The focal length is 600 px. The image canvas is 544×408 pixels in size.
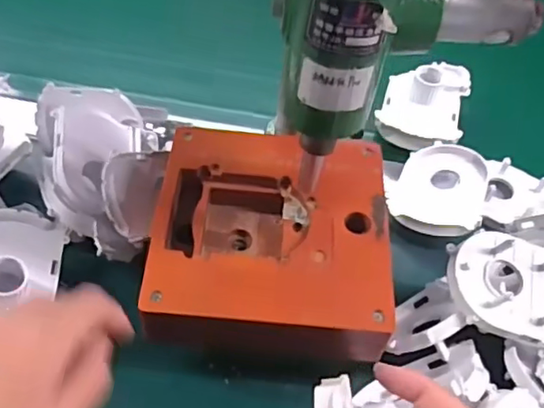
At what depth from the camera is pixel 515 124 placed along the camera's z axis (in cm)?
129.4

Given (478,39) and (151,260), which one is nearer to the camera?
(478,39)

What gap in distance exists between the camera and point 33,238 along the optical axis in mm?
410

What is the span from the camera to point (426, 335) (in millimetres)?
373

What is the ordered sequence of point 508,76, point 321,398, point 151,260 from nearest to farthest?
point 321,398
point 151,260
point 508,76

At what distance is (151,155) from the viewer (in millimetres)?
443

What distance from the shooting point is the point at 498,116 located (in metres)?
1.321

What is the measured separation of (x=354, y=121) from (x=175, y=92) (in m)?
1.833

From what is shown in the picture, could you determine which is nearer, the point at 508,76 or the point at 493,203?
the point at 493,203

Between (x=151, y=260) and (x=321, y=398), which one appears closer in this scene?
(x=321, y=398)

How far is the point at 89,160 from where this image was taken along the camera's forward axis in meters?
0.423

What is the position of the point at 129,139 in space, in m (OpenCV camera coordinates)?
(-0.108, -0.049, 0.452)

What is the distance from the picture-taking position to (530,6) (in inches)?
11.11

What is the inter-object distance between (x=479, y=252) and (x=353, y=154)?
0.353 feet

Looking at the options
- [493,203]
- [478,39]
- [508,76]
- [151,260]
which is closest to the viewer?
[478,39]

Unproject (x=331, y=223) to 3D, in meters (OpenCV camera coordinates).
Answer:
(0.038, 0.013, 0.393)

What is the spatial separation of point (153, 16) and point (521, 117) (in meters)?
1.199

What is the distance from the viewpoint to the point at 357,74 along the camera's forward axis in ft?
0.897

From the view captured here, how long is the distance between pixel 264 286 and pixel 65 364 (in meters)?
0.138

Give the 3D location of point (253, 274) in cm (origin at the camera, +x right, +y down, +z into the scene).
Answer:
(-1.2, 4.3, 37.0)

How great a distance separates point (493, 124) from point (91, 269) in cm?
112.4

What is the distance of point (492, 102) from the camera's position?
1.324 m

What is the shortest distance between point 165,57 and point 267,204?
5.616 feet
